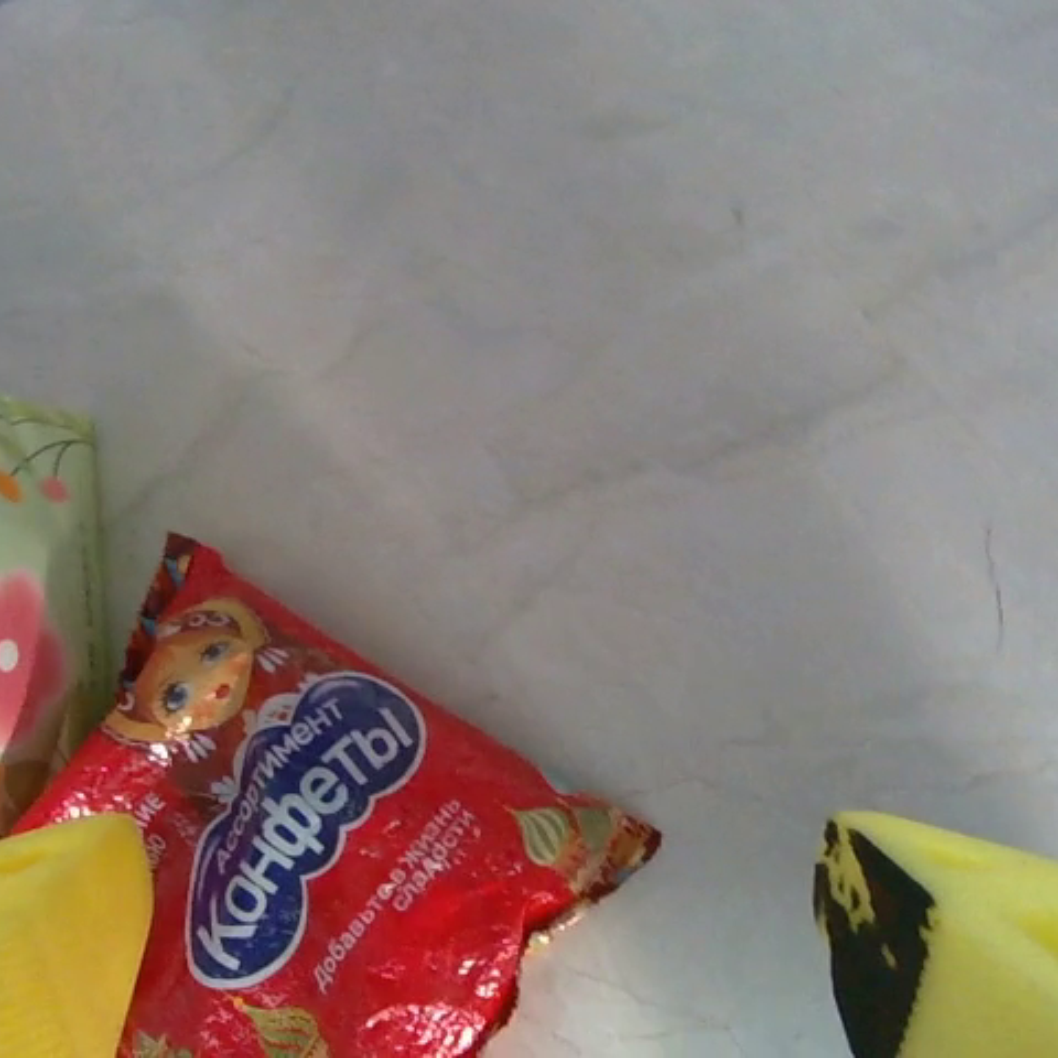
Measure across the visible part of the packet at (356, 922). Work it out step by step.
Physical size ≈ 17.9 cm
Opposite edges: (83, 750), (506, 1017)
Size in pixels = √((506 − 83)² + (1017 − 750)²) = 500 px
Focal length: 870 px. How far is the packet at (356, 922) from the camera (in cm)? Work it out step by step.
Depth = focal length × physical size ÷ size in pixels = 870 × 17.9 ÷ 500 = 31.1 cm
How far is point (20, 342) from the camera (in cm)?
47.0
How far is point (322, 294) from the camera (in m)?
0.409
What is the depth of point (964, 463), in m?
0.306
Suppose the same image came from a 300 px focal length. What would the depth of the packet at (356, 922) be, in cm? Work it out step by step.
Depth = focal length × physical size ÷ size in pixels = 300 × 17.9 ÷ 500 = 10.7 cm
